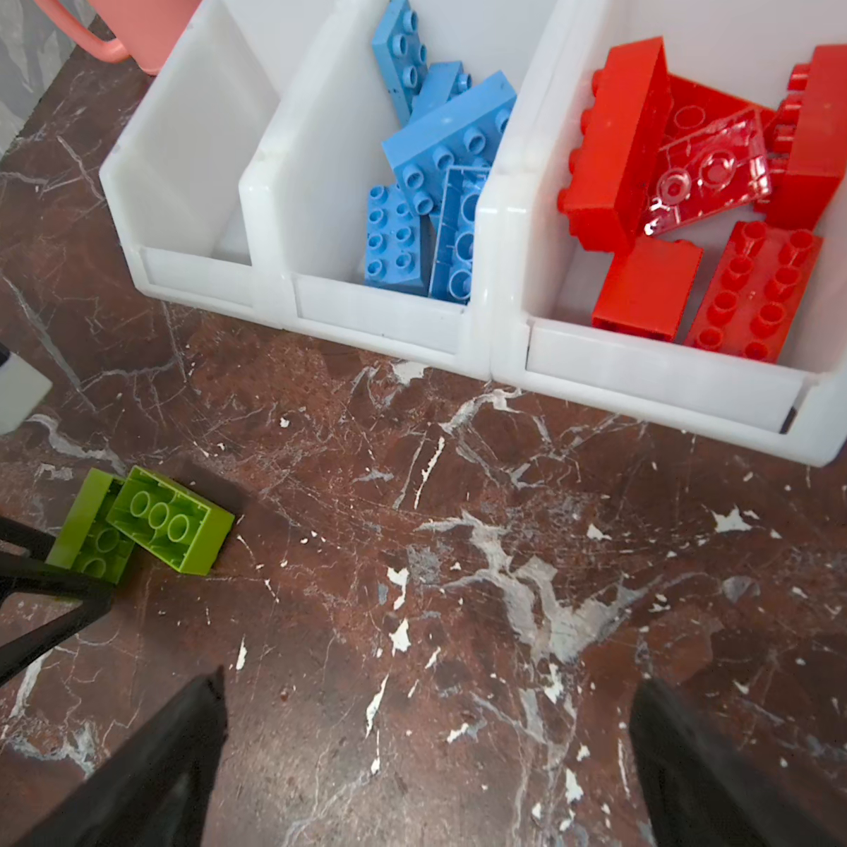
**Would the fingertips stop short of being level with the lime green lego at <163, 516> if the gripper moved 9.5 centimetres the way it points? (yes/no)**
yes

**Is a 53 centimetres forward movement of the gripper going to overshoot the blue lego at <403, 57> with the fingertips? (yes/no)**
yes

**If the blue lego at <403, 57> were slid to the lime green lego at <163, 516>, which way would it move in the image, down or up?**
down

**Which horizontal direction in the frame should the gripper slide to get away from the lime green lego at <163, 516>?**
right

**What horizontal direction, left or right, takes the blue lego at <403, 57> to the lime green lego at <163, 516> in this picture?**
left

